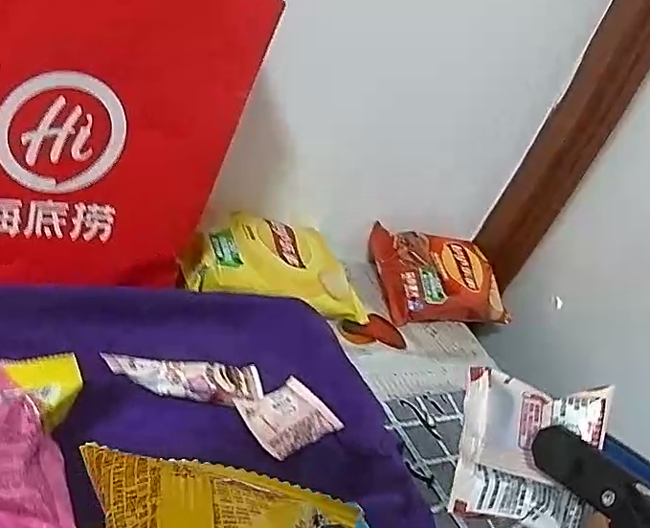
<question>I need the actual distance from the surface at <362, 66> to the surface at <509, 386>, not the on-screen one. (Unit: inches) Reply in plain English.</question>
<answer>The segment joining the surface at <362, 66> and the surface at <509, 386> has a length of 15.4 inches.</answer>
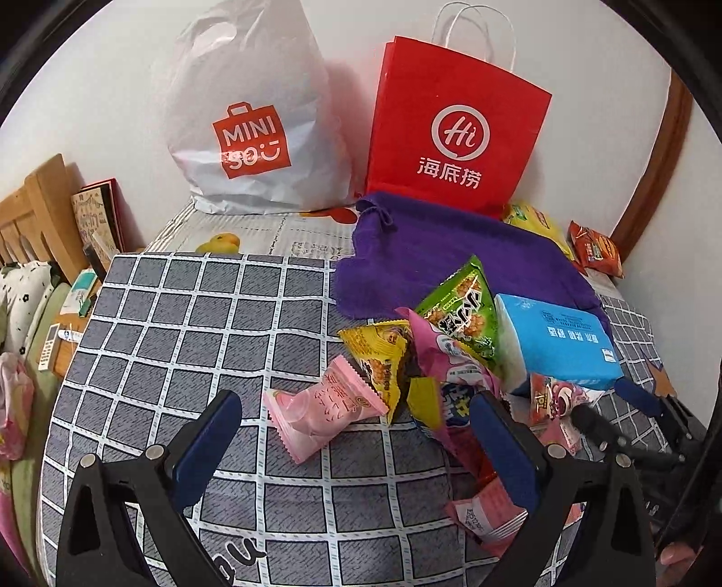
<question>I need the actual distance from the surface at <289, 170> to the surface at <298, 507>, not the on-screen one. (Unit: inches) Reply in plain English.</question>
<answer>The segment joining the surface at <289, 170> and the surface at <298, 507> has a length of 13.7 inches.</answer>
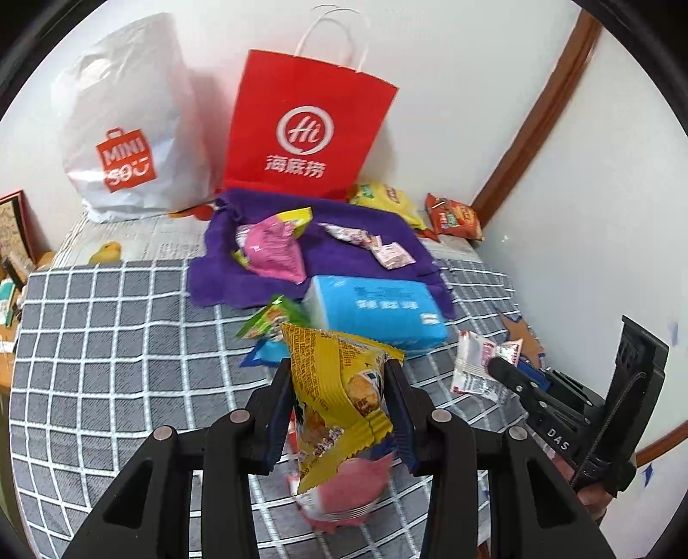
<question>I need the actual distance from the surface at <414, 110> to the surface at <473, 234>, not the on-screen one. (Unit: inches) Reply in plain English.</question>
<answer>The segment joining the surface at <414, 110> and the surface at <473, 234> has a length of 14.6 inches.</answer>
